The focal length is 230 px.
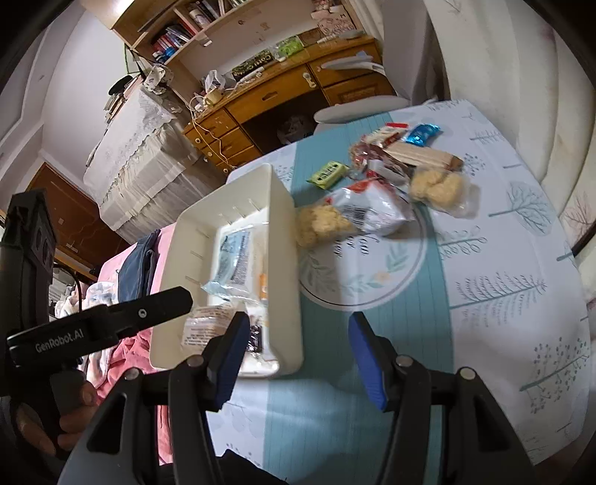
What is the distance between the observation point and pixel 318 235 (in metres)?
0.318

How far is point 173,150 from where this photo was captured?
117.8cm

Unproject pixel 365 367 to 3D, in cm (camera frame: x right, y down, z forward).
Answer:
(2.9, 4.8, 8.8)

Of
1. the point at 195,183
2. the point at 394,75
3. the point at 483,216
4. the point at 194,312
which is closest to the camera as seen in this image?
the point at 483,216

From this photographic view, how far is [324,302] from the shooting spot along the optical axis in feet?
0.967

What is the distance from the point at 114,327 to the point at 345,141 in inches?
18.68

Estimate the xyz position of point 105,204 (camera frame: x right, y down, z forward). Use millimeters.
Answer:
(-1883, -516, 1581)

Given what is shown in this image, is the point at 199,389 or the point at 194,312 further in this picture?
the point at 194,312

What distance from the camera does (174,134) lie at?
117.2cm

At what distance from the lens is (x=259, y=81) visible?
33.87 inches

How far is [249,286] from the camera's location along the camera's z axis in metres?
0.322

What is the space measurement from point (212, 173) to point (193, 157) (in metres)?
0.183

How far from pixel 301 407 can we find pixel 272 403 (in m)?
0.044

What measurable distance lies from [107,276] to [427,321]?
187.8 centimetres

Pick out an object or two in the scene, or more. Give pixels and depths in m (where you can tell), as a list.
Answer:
- blue candy [421, 133]: 0.314 m
- blue-and-white tree-print cloth [503, 291]
- white bag [373, 211]: 0.257 m
- white plastic bin [285, 239]: 0.317 m
- green packet [328, 174]: 0.374 m

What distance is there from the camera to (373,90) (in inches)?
33.71

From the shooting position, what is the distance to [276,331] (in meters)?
0.225

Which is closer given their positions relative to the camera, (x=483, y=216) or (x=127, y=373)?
(x=127, y=373)
